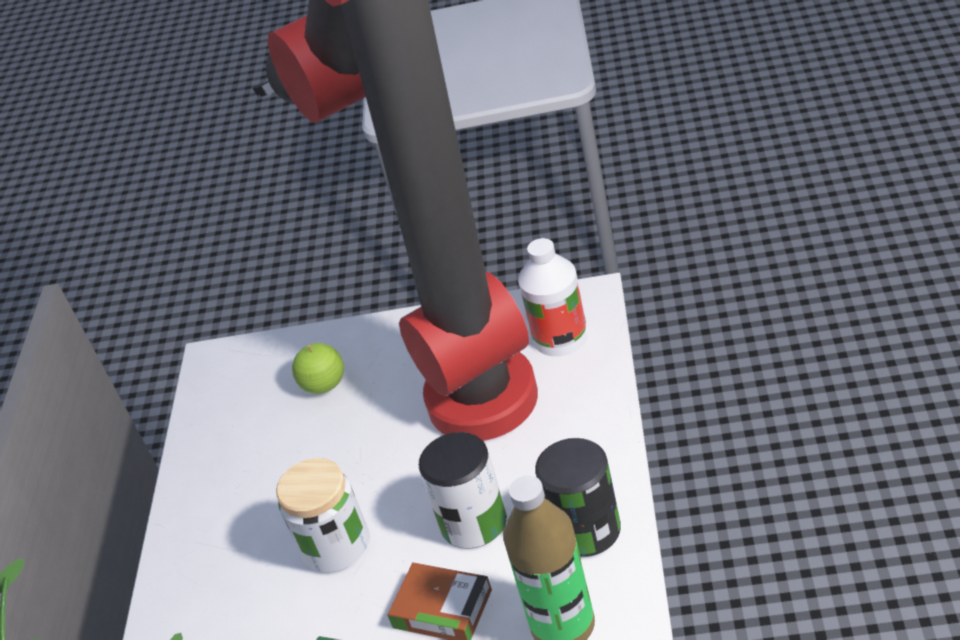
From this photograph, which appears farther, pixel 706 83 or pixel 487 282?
pixel 706 83

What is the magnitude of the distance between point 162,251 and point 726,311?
1.336 m

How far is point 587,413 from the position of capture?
155.7cm

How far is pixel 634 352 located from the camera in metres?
2.613

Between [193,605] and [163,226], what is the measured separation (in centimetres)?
191.0

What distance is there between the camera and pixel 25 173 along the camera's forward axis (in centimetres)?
355.3

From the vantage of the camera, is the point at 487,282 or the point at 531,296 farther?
the point at 531,296

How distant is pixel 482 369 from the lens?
4.946ft

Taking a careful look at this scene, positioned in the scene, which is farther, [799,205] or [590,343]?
[799,205]

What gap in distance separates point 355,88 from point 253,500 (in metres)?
0.498

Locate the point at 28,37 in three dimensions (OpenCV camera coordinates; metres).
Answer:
(-1.372, -0.858, 4.134)

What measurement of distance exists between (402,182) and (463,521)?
0.359 m

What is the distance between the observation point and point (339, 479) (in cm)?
141.1

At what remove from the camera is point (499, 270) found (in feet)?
9.430

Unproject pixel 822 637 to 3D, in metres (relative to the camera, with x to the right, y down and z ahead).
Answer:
(0.523, 0.485, 2.078)

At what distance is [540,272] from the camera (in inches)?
61.70

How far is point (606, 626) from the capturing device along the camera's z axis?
52.81 inches
